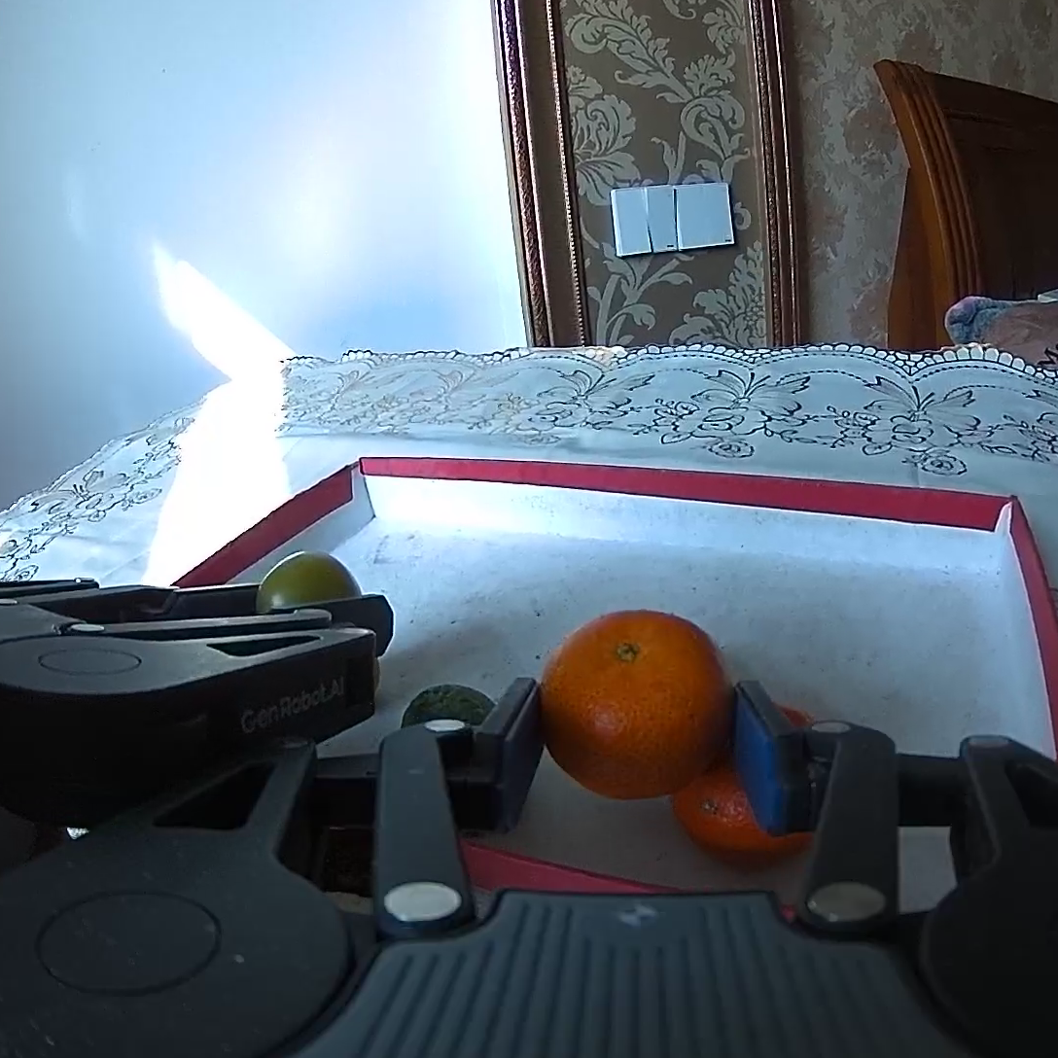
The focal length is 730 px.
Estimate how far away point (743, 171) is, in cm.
92.2
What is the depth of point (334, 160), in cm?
76.1
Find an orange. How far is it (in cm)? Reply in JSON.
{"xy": [637, 693], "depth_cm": 12.7}
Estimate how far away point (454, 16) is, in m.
0.721
